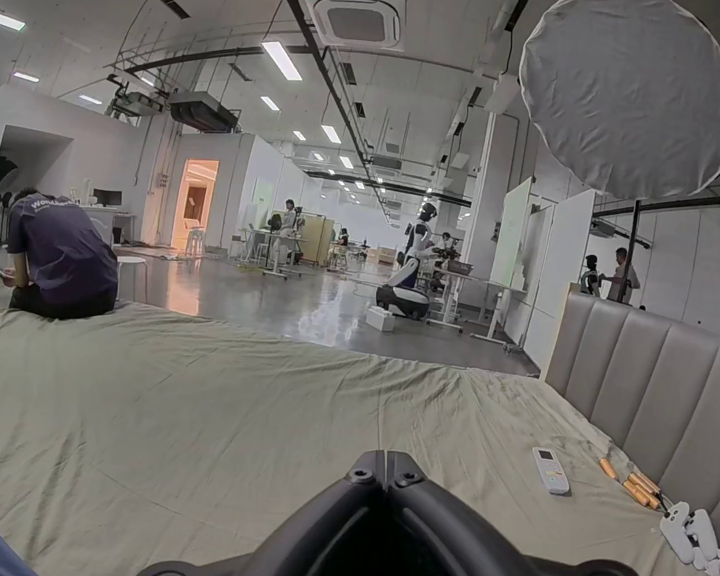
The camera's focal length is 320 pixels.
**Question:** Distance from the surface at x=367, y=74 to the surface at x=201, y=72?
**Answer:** 3.9 meters

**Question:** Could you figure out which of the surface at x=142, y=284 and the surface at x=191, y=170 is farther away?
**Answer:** The surface at x=191, y=170

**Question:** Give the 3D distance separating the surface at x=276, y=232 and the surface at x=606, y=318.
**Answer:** 6.1 meters

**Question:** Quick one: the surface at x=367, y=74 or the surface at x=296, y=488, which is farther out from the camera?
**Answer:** The surface at x=367, y=74

